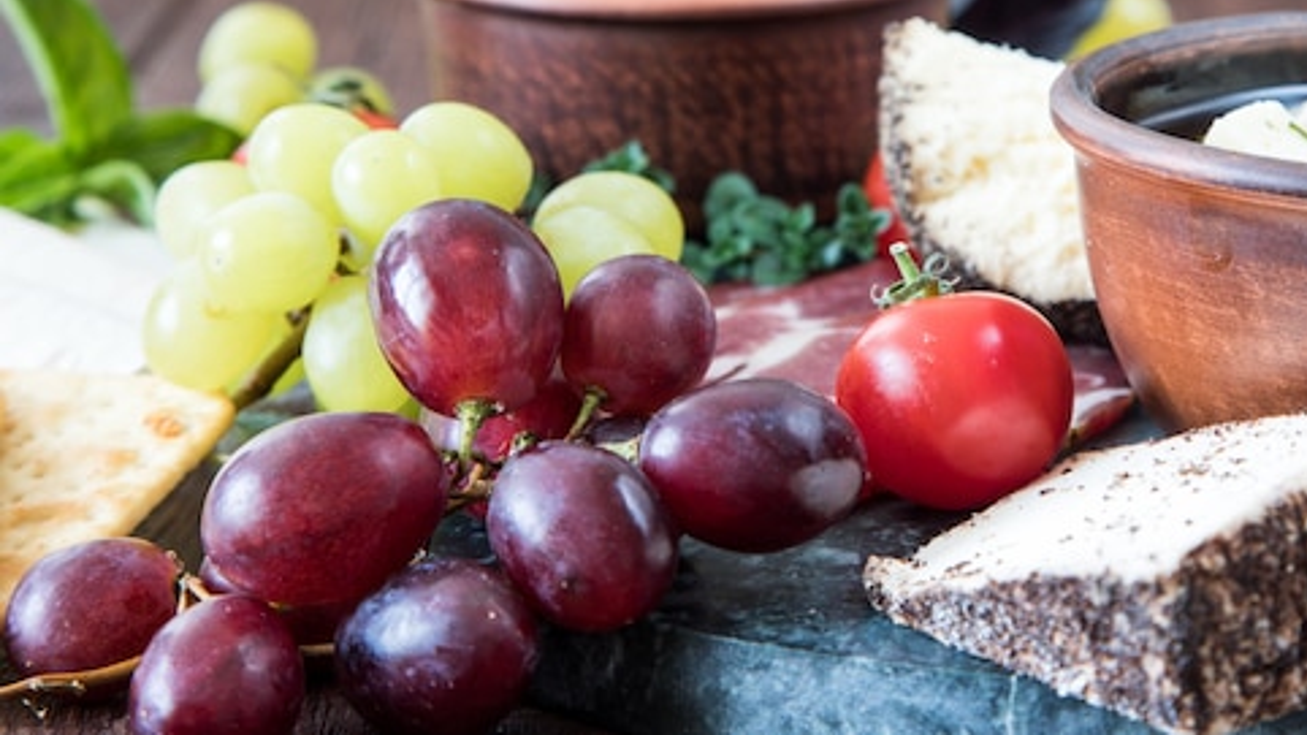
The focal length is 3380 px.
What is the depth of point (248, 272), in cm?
49.4
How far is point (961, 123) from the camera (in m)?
0.550
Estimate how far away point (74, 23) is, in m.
0.633
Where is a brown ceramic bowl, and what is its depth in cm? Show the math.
Location: (684, 47)
Opposite edges: (429, 42), (939, 20)
Apparent size = sqrt((939 - 429)^2 + (42 - 20)^2) = 510 px
Physical size ≈ 9.0 cm
Depth = focal length * physical size / apparent size = 3380 * 9.0 / 510 = 59.6 cm
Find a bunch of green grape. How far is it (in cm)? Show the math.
Location: (337, 215)
Opposite edges: (164, 242), (668, 193)
Apparent size = sqrt((668 - 164)^2 + (242 - 193)^2) = 506 px
Physical size ≈ 7.6 cm
Depth = focal length * physical size / apparent size = 3380 * 7.6 / 506 = 50.8 cm
